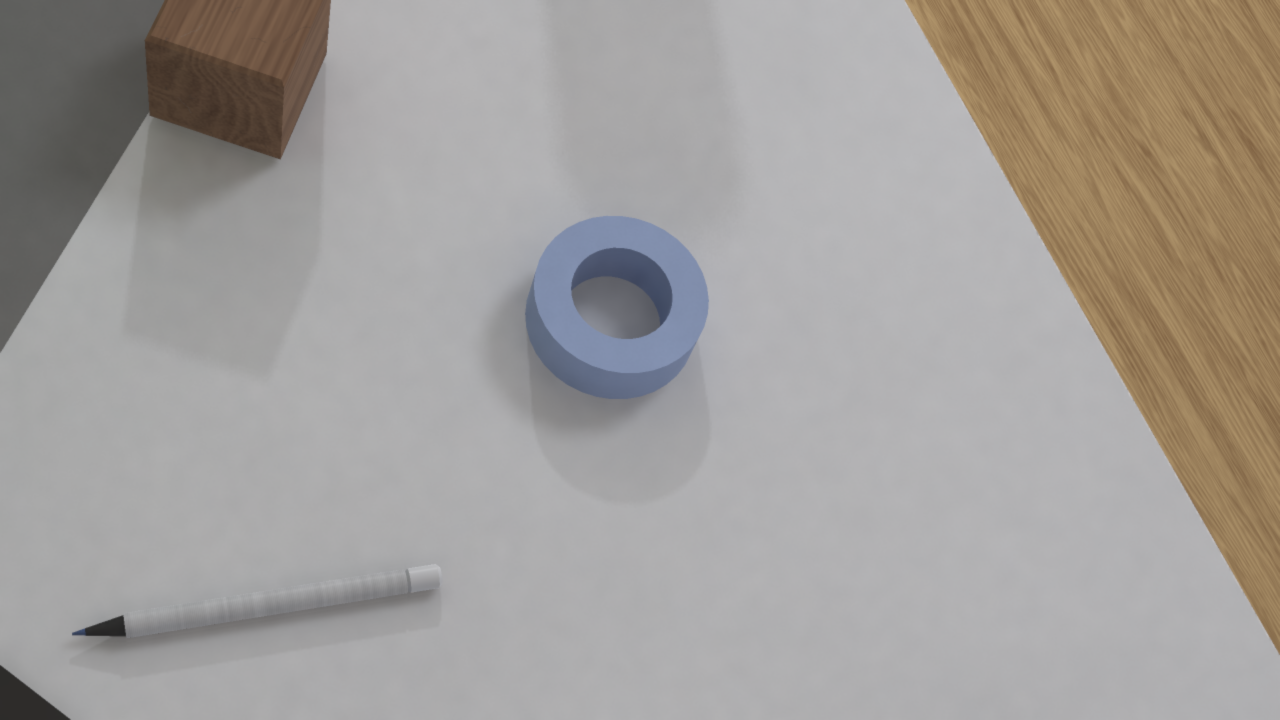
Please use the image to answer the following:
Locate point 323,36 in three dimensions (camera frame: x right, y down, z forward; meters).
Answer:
(-0.101, -0.104, 0.595)

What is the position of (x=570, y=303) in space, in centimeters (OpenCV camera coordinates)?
(-2.1, -1.7, 57.0)

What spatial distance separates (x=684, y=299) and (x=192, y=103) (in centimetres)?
16.4

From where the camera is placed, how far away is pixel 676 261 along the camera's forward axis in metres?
0.58

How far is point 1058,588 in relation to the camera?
0.58 metres

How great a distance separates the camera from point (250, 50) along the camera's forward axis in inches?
21.95

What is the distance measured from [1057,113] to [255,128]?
1.13 m

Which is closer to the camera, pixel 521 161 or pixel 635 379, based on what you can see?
pixel 635 379

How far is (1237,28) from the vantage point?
1.68m

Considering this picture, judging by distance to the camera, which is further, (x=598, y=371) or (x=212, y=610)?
(x=598, y=371)

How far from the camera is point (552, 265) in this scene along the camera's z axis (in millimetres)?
574

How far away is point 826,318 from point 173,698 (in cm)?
23.8

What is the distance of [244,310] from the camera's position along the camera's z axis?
1.865 feet

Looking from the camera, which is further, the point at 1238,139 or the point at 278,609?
the point at 1238,139

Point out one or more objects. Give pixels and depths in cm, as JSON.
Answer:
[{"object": "block", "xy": [236, 67], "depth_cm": 55.5}]

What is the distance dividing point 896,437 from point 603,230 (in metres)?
0.11

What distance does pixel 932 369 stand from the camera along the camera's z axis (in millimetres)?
607

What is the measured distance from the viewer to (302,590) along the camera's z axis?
52.6 cm
